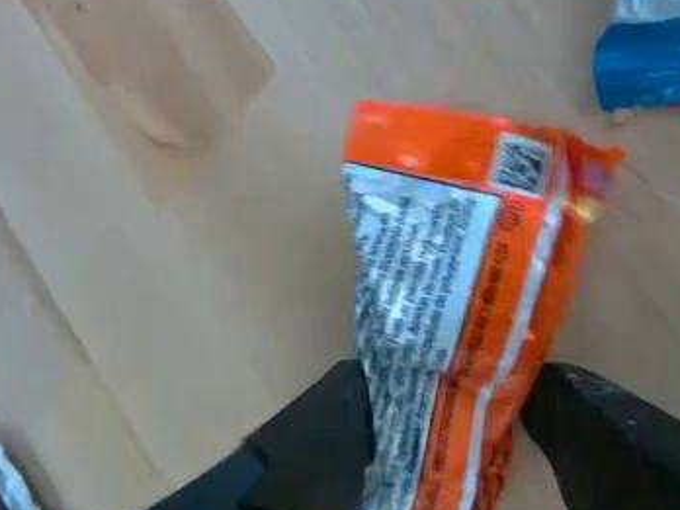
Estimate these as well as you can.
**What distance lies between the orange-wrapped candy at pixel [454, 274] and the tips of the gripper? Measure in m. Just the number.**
0.029

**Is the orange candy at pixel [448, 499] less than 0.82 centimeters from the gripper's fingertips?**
no

